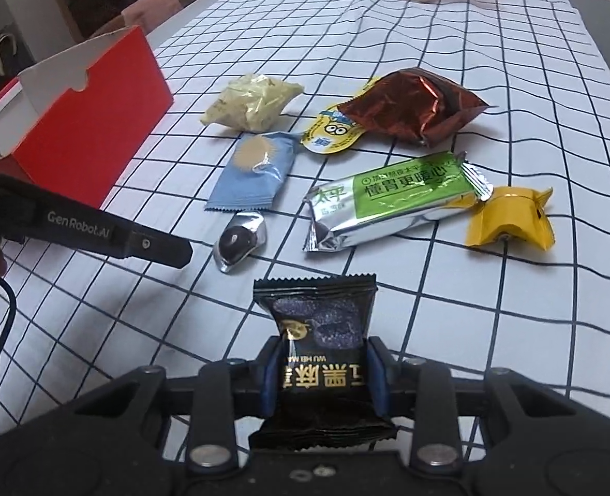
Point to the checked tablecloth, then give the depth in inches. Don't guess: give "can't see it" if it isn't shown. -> (567, 317), 7.0 in
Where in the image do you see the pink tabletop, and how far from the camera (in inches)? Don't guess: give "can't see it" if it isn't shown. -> can't see it
